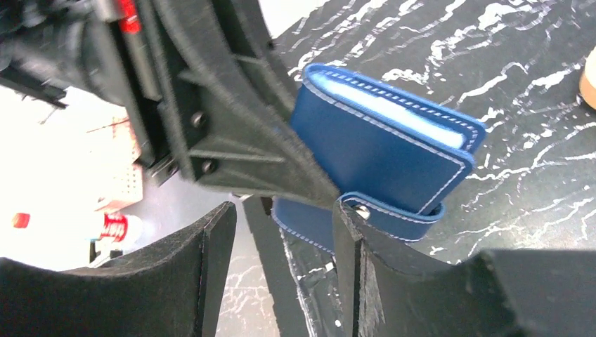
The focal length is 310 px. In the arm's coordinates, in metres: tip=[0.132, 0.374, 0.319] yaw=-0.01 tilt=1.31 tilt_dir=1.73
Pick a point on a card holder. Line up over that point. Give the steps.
Card holder: pixel (383, 151)
Where the gripper would land: (307, 217)
Offset right in the picture ≈ 0.054 m
Offset up in the picture ≈ 0.013 m
Picture right, in the arm's axes = (cos(yaw), sin(yaw)) = (cos(-0.01), sin(-0.01)) = (1.000, -0.010)
Picture up, in the arm's axes = (-sin(yaw), cos(yaw)) = (0.010, 1.000)
Move = offset right × picture right + offset up × picture up = 0.054 × (1.000, -0.010) + 0.013 × (0.010, 1.000) = (0.054, 0.012) m
New position = tip + move = (0.132, 0.374) + (0.054, 0.012) = (0.186, 0.386) m
Length of the move = √(0.054² + 0.012²) = 0.055 m
Lined up before the move (within 0.02 m)? 0.055 ≥ 0.02, so no
